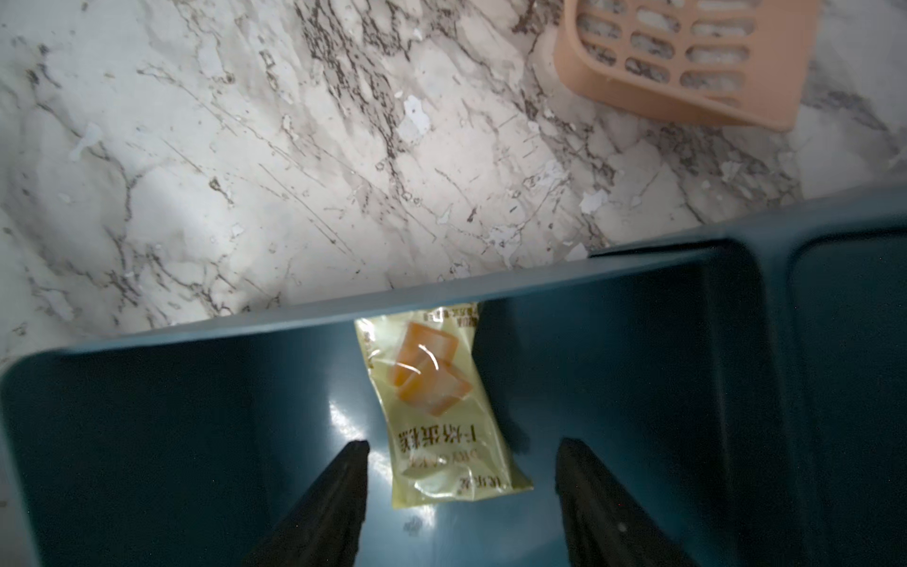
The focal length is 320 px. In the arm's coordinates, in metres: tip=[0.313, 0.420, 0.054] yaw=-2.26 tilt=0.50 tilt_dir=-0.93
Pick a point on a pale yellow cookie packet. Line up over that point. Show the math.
Pale yellow cookie packet: pixel (432, 393)
Going straight down, the gripper lands at: (452, 442)
Error right in the picture ~ -0.008 m
Error up in the picture ~ 0.016 m
Picture right, in the arm's axes = (cos(yaw), sin(yaw)) = (cos(-2.26), sin(-2.26)) = (-0.636, -0.772)
Picture up, in the arm's axes = (-sin(yaw), cos(yaw)) = (0.772, -0.636)
Move = error right * picture right + error up * picture up = -0.008 * (-0.636, -0.772) + 0.016 * (0.772, -0.636) = (0.017, -0.004) m
Goal = tip + move = (0.313, 0.420) + (0.017, -0.004) = (0.330, 0.416) m
Length of the move = sqrt(0.017**2 + (-0.004)**2) = 0.017 m
Lined up already (within 0.02 m)? 0.017 < 0.02, so yes
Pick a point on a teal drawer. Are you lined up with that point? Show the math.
Teal drawer: pixel (146, 418)
Going straight down, the gripper lands at: (452, 442)
Error right in the picture ~ -0.081 m
Error up in the picture ~ 0.017 m
Picture right, in the arm's axes = (cos(yaw), sin(yaw)) = (cos(-2.26), sin(-2.26)) = (-0.636, -0.772)
Picture up, in the arm's axes = (-sin(yaw), cos(yaw)) = (0.772, -0.636)
Move = error right * picture right + error up * picture up = -0.081 * (-0.636, -0.772) + 0.017 * (0.772, -0.636) = (0.065, 0.052) m
Goal = tip + move = (0.313, 0.420) + (0.065, 0.052) = (0.378, 0.472) m
Length of the move = sqrt(0.065**2 + 0.052**2) = 0.083 m
Lined up (within 0.02 m)? 0.083 >= 0.02, so no
